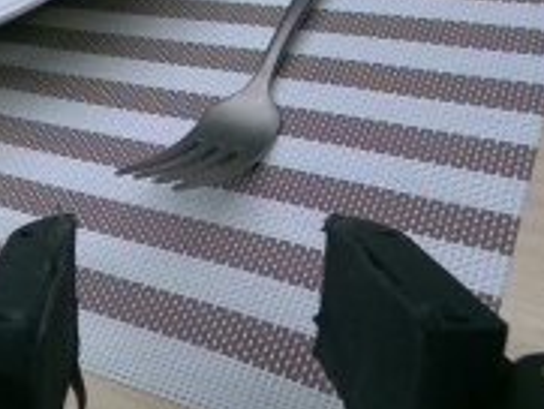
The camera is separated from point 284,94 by 19.9 centimeters.
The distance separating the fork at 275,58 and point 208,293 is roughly 8.1 centimeters.
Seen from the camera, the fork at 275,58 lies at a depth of 20.4 centimeters.
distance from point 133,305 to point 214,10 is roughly 11.7 centimeters
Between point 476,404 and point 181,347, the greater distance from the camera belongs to point 181,347.
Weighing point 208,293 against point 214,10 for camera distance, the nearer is point 208,293.
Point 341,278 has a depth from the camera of 9.6 centimeters.
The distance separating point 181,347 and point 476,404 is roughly 8.8 centimeters.
